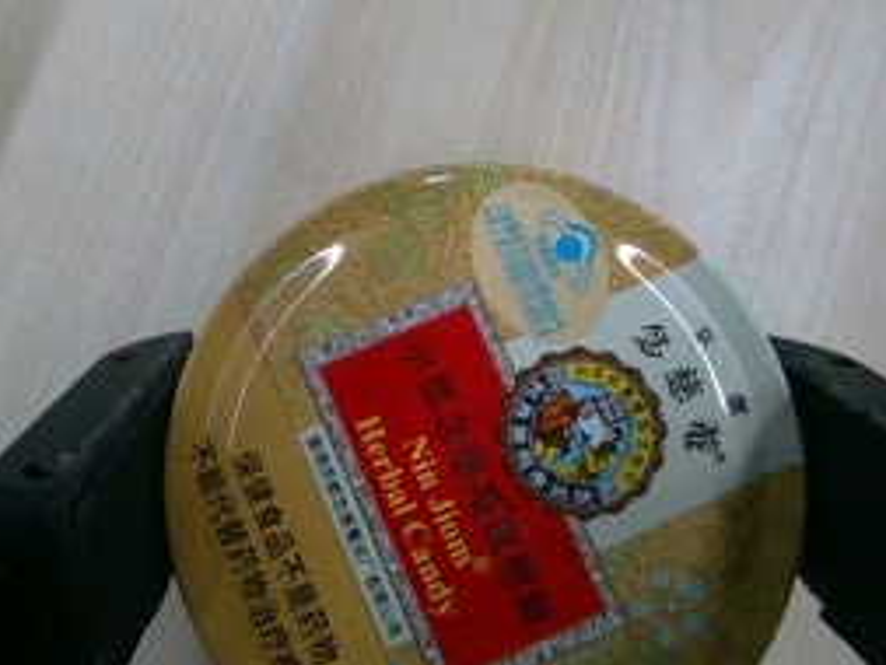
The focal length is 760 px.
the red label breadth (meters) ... 0.014
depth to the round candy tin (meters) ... 0.078
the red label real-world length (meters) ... 0.034
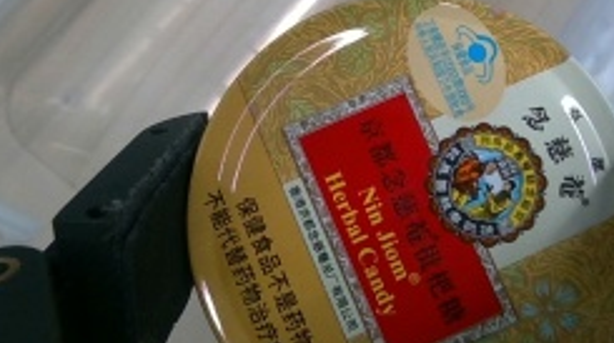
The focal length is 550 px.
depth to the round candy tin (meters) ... 0.078
